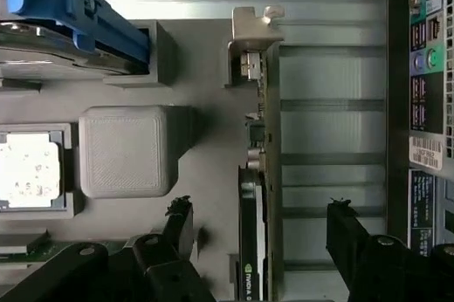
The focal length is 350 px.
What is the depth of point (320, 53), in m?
0.252
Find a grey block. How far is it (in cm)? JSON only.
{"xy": [127, 151], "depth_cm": 10.5}
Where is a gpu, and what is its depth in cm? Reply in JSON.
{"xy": [259, 181], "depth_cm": 17.6}
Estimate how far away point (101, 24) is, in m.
0.136
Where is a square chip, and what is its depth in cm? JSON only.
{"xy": [28, 168], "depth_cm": 22.9}
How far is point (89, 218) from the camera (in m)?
0.245
